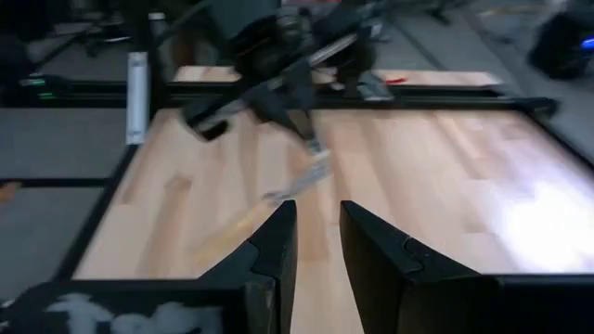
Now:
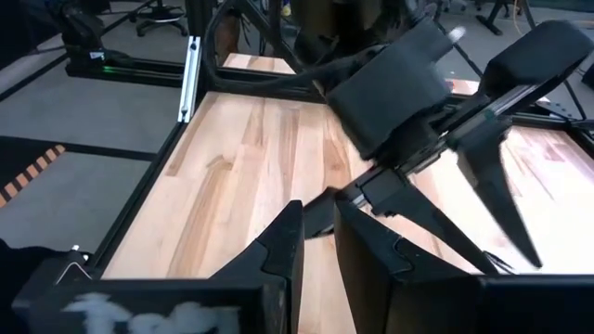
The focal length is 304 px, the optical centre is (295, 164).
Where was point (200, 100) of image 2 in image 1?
[151, 119]
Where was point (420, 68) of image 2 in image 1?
moved
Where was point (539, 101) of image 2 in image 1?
[488, 84]
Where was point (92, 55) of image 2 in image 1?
[24, 83]
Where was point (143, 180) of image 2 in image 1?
[94, 212]
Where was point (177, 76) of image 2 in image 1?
[126, 96]
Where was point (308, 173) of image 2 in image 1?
[272, 183]
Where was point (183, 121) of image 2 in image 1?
[132, 142]
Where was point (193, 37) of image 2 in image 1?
[135, 53]
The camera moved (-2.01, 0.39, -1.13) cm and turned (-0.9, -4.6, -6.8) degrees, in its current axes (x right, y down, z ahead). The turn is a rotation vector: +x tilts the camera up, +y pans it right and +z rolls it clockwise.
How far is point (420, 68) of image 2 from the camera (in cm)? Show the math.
Match in image 1: it moved, so can't triangulate
Depth by eye ≈ 16.0 cm
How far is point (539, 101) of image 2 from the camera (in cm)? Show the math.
Match in image 1: (488, 84)
Lens distortion: small
With the camera's turn undone = (488, 84) rotated by (0.9, 4.6, 6.8) degrees = (534, 100)
Disparity in x = 534 - 539 = -5 px, too small to triangulate
Depth by eye ≈ 64.0 cm
